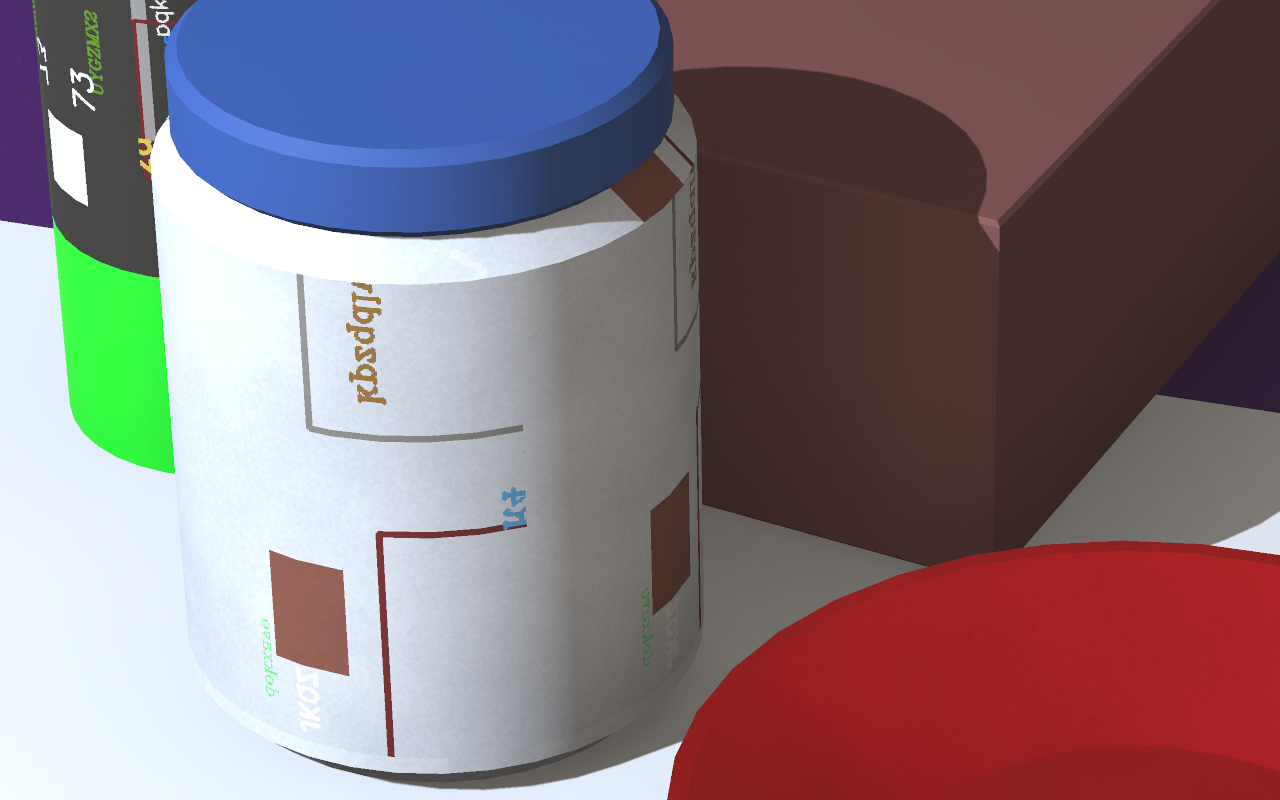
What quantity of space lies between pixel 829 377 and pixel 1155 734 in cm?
8.7

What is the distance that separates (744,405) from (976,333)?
5.0 centimetres

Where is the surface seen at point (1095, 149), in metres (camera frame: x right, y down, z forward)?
(0.076, -0.042, 0.839)

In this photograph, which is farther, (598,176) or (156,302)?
(156,302)

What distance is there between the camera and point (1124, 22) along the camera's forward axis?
868mm

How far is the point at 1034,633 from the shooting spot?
807 millimetres

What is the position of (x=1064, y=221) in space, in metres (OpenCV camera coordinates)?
(0.071, -0.030, 0.834)

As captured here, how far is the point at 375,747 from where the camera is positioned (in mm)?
791

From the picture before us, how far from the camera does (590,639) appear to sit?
0.788 meters

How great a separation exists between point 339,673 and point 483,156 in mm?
94

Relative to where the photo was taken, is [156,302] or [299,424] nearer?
[299,424]

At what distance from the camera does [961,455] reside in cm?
83.5

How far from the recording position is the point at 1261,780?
2.591 feet

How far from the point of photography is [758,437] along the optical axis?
0.854m

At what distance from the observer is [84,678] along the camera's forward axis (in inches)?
32.57

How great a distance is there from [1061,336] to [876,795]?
102mm

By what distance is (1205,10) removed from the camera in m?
0.872

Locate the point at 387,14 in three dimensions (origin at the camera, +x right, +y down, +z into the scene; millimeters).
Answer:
(-39, -60, 777)

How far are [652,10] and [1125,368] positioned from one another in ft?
0.467

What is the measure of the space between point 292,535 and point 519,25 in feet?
0.284
